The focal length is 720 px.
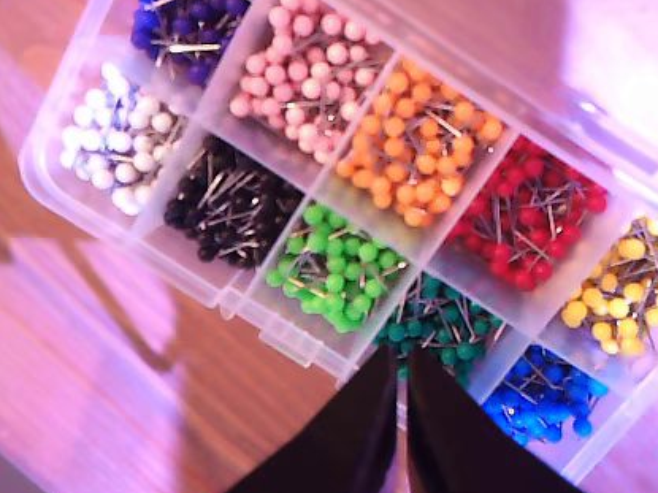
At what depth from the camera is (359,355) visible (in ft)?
0.477

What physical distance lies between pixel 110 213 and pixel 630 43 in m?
0.108

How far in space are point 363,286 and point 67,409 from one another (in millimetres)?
88

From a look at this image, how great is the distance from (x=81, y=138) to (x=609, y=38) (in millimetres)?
106

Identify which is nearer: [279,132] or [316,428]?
[316,428]

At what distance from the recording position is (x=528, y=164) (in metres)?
0.136

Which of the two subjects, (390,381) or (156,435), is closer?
(390,381)

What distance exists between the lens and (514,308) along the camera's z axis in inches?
5.21

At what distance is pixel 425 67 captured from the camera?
4.85 inches

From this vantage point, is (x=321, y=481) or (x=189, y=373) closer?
(x=321, y=481)

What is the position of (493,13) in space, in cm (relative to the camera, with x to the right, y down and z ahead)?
(3.1, -4.4, 13.3)

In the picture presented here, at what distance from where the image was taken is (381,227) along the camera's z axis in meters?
0.140

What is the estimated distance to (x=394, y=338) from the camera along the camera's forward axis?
0.151 m

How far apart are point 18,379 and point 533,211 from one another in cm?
13.2

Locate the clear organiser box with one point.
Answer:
(61, 173)

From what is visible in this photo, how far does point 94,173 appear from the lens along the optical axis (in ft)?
0.497

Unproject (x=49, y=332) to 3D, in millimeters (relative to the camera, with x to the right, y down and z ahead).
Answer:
(-67, 20, 180)

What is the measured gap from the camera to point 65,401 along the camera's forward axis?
0.612 feet
